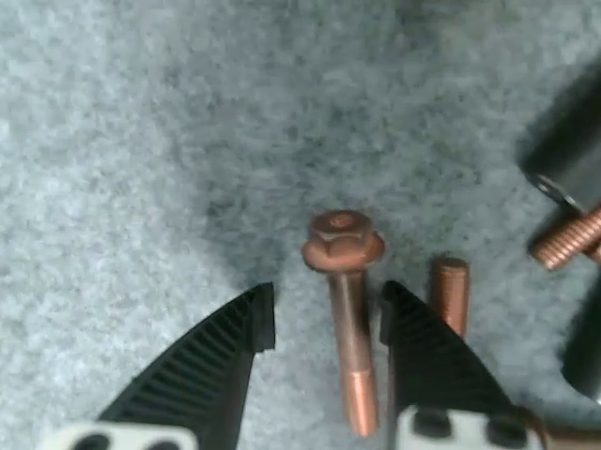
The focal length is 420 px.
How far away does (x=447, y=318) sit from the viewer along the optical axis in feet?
0.384

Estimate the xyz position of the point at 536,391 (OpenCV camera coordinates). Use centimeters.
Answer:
(7.6, 5.3, 13.6)

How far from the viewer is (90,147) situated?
10.8cm

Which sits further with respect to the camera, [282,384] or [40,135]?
[282,384]

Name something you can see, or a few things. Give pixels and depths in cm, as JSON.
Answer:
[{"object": "copper bolt", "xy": [346, 319], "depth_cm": 11.5}]

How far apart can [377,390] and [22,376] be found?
0.369 ft

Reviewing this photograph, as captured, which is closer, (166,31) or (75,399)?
(166,31)

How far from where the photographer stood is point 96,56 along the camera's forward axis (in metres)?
0.101

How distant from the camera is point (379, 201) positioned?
0.373 feet

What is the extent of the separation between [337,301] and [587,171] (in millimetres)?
65

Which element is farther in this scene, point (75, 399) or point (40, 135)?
point (75, 399)

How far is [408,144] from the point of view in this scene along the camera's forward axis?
4.26 inches

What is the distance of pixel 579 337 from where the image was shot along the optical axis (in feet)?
0.407

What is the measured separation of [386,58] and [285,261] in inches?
2.31

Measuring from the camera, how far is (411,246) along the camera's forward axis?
4.65 inches

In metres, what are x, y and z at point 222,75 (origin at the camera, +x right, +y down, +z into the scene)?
(-0.018, -0.036, 0.102)

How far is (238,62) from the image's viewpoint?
0.332 feet

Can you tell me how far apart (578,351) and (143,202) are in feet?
0.427
